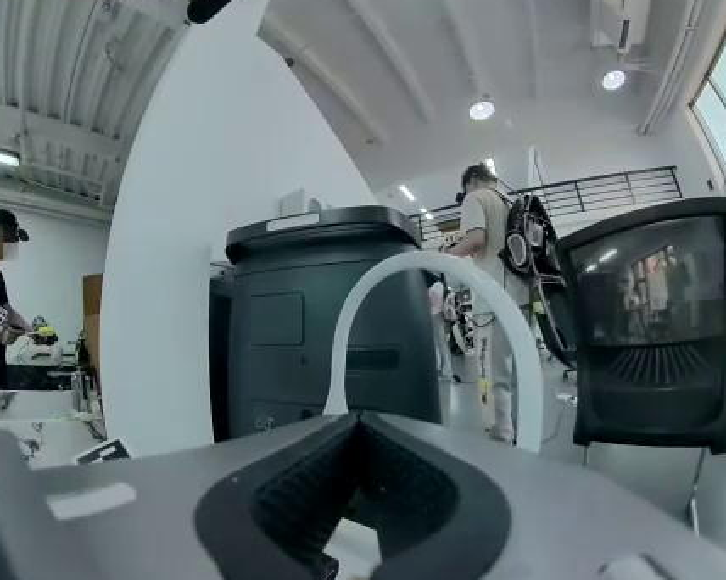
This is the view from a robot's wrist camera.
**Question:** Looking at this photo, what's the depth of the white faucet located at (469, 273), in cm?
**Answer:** 16.8 cm

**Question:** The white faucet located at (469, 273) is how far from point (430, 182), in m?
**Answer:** 7.881 m

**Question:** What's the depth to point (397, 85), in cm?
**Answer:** 502.3 cm

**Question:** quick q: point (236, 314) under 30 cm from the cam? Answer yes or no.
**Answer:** no

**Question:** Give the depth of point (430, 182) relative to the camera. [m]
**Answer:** 7.122 m

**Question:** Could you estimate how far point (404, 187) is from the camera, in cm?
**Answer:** 756.2 cm

